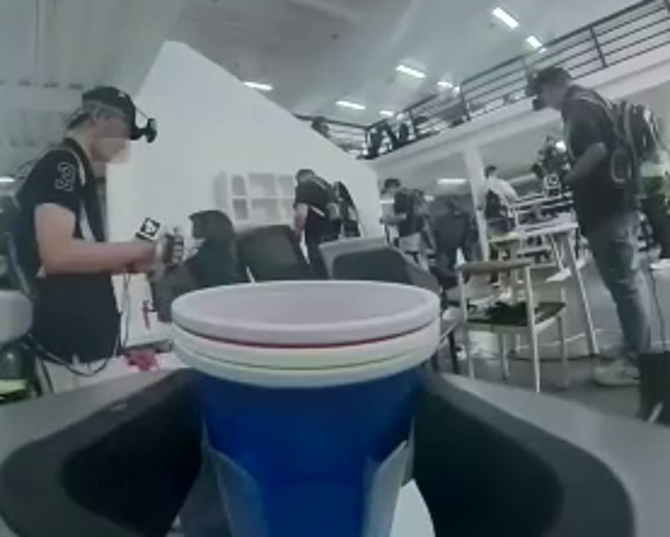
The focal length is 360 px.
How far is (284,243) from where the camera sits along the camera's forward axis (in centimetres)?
161.4

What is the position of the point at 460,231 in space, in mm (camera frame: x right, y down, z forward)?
(1185, -329, 3348)

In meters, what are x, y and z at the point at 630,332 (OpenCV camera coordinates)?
(1.369, 0.353, 1.489)

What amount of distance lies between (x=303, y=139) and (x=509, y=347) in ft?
12.42

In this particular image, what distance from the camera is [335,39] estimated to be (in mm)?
7008

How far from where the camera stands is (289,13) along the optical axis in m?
6.03

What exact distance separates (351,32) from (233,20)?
2.67 meters

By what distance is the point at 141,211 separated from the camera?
302.4 centimetres

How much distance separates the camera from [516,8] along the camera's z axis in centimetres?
475.8

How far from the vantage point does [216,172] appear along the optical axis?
12.460 ft

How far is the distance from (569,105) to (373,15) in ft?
21.86

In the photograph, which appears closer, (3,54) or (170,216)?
(3,54)

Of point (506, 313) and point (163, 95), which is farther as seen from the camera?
point (163, 95)

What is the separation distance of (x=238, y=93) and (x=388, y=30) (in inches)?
162.71

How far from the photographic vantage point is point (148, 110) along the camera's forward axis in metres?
3.26

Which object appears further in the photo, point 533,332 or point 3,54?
point 3,54

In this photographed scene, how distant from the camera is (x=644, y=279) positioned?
1.45 meters

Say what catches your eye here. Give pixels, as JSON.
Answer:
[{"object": "cups", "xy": [305, 426]}]
